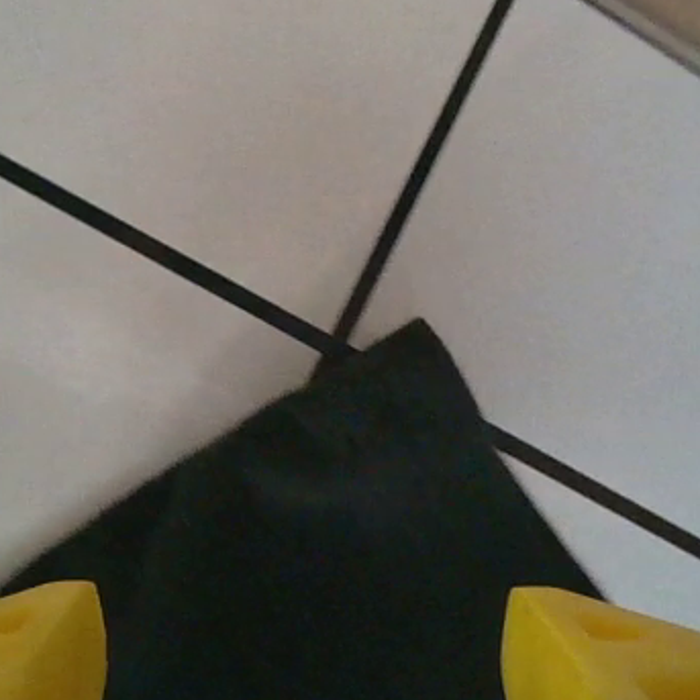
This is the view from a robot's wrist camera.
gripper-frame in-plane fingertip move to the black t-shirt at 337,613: 1 cm to the right, 4 cm down
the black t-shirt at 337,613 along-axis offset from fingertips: 4 cm
